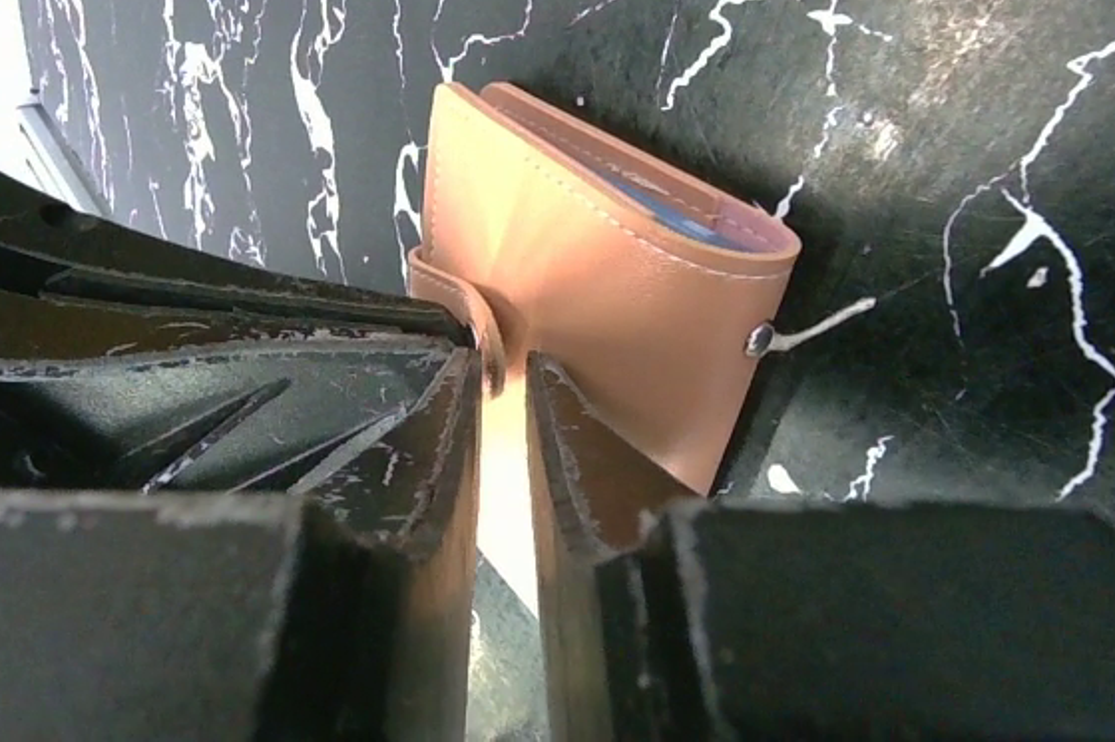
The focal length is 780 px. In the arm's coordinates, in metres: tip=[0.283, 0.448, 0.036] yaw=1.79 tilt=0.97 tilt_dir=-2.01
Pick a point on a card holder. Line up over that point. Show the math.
Card holder: at (568, 243)
Where the gripper would land: (511, 372)
Offset right in the picture ≈ 0.012 m
Offset up in the picture ≈ 0.028 m
Picture right, in the arm's axes = (cos(yaw), sin(yaw)) = (cos(1.79), sin(1.79)) = (-0.217, 0.976)
Picture up, in the arm's axes = (-sin(yaw), cos(yaw)) = (-0.976, -0.217)
Move = offset right × picture right + offset up × picture up = 0.012 × (-0.217, 0.976) + 0.028 × (-0.976, -0.217) = (-0.030, 0.006) m
Goal = tip + move = (0.283, 0.448) + (-0.030, 0.006) = (0.253, 0.454) m
Length of the move = √((-0.030)² + 0.006²) = 0.031 m
Lined up to begin with (within 0.02 m)? 0.031 ≥ 0.02, so no
